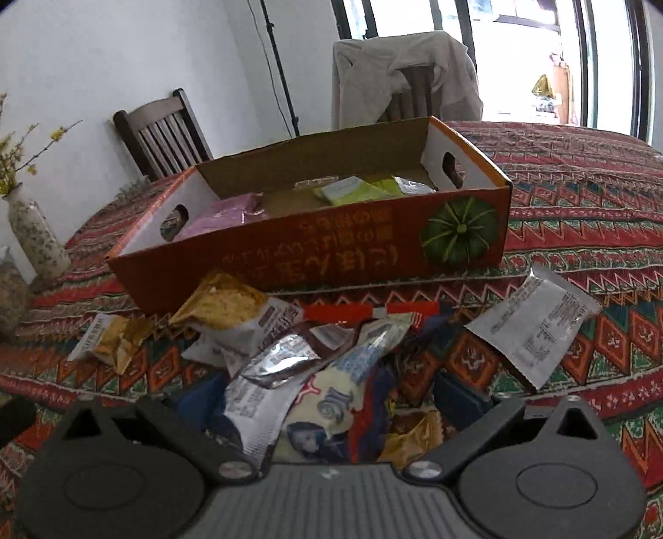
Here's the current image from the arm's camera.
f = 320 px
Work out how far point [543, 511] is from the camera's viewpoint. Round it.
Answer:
I'd estimate 3cm.
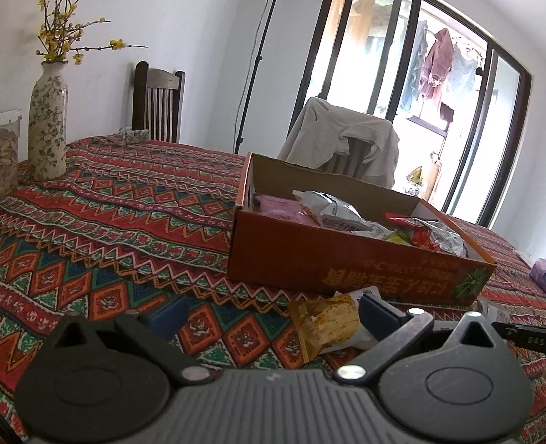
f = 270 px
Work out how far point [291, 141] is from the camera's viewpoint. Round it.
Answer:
I'd estimate 123cm.
